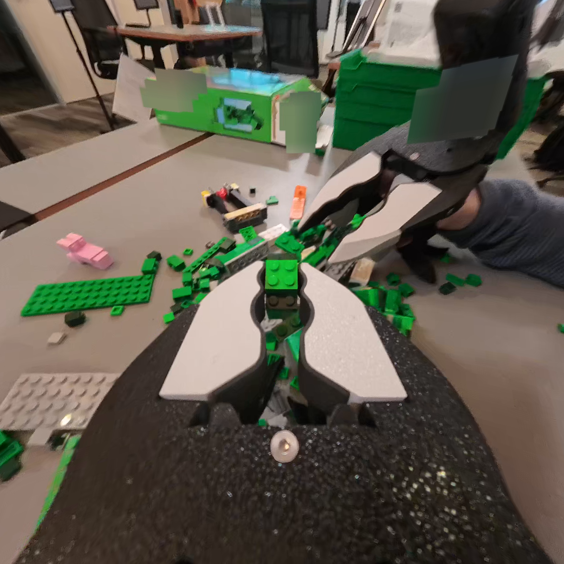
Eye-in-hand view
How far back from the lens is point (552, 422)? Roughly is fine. Estimated at 0.16 meters.
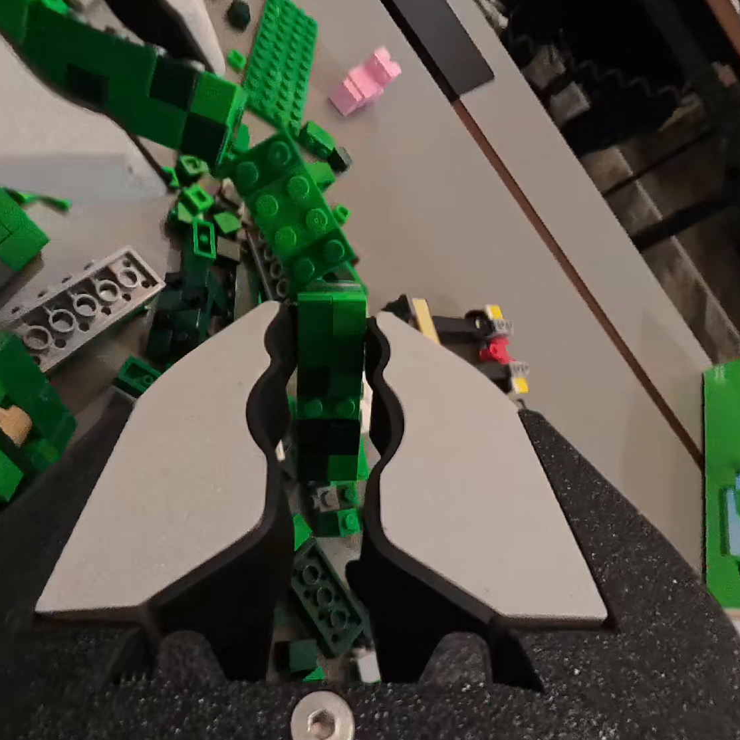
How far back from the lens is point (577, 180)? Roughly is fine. Estimated at 0.51 meters.
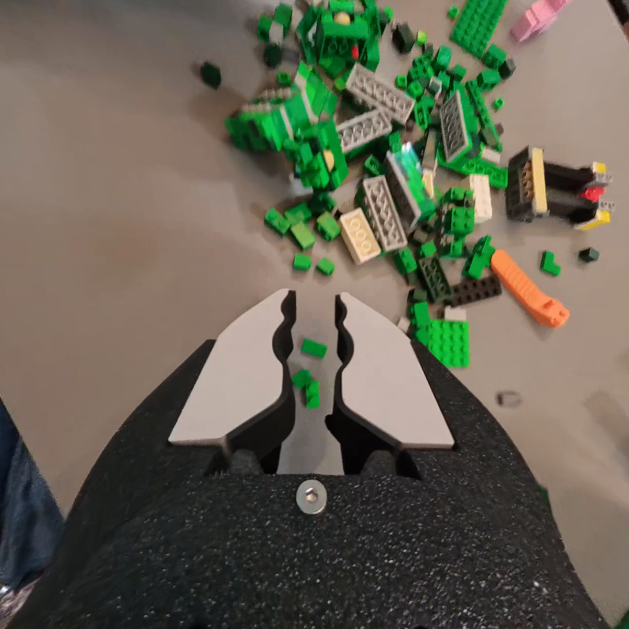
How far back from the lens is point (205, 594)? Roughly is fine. Estimated at 0.04 meters.
